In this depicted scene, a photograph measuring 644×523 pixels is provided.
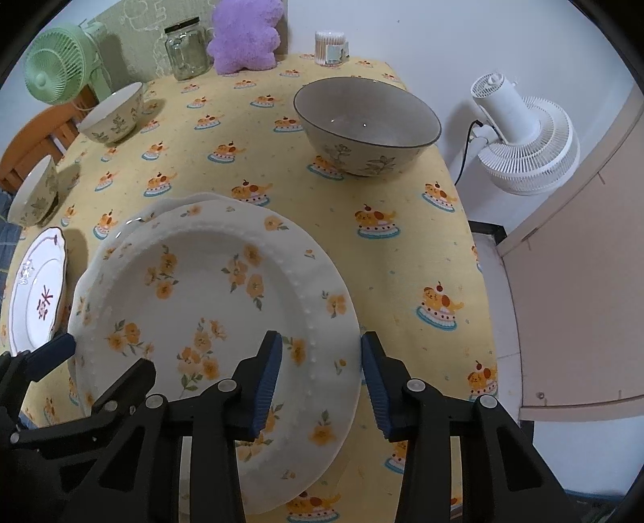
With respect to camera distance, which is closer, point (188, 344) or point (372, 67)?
point (188, 344)

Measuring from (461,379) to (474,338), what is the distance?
3.6 cm

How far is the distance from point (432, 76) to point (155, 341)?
70.2 centimetres

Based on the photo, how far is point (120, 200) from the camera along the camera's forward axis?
0.208 metres

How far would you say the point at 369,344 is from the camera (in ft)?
0.341

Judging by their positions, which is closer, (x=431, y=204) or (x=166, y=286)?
(x=166, y=286)

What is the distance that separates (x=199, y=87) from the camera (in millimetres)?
305

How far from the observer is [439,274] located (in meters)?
0.189

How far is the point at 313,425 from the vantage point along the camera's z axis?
0.102 meters

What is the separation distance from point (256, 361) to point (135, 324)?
0.119 meters

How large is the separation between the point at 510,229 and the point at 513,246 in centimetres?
10.0

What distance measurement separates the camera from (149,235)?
14.1 centimetres

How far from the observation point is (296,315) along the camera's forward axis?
5.09 inches

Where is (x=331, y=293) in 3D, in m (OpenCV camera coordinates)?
(0.006, 0.009, 0.127)

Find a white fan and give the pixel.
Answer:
[523,136]

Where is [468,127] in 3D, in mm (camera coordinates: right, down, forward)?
(427, -429, 527)

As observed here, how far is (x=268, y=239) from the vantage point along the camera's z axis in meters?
0.140

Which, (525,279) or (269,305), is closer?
(269,305)
